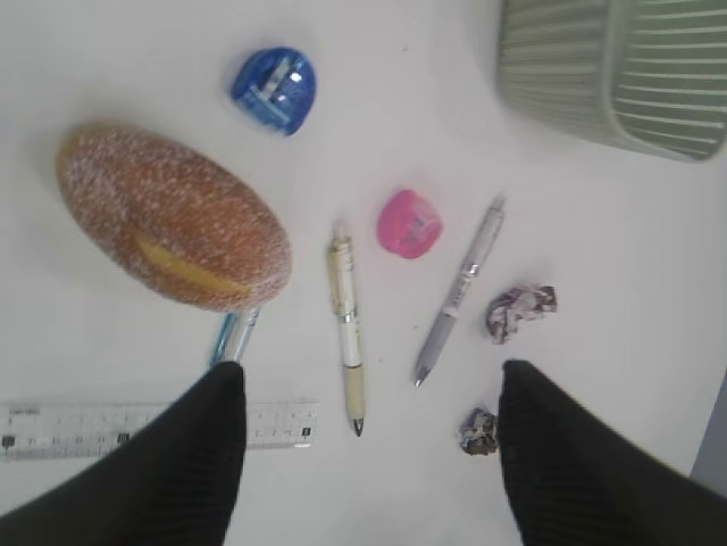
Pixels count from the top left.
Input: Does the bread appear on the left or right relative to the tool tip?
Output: Left
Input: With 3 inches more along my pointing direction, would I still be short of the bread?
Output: Yep
